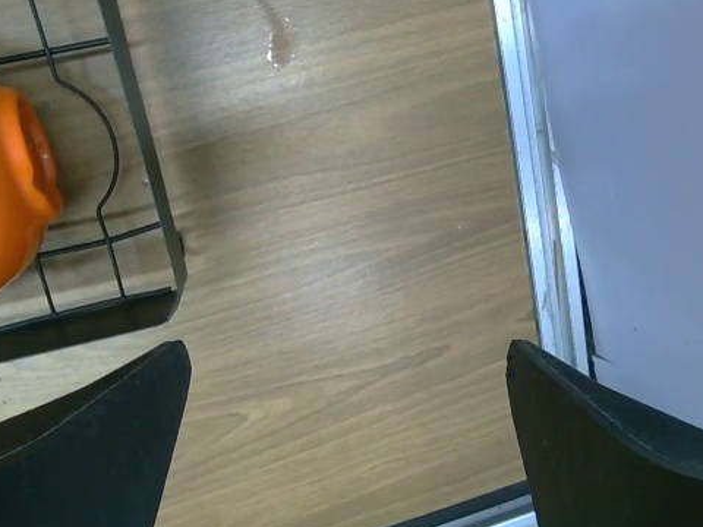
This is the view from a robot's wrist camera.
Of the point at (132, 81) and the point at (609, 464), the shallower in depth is the point at (609, 464).
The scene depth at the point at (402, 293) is 14.0 inches.
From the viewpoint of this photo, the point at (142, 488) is 4.7 inches away.
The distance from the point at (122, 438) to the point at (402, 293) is 10.2 inches.
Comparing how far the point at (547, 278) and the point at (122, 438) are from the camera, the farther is the point at (547, 278).
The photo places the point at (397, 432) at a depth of 15.0 inches.
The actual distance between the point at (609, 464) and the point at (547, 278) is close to 12.5 inches.
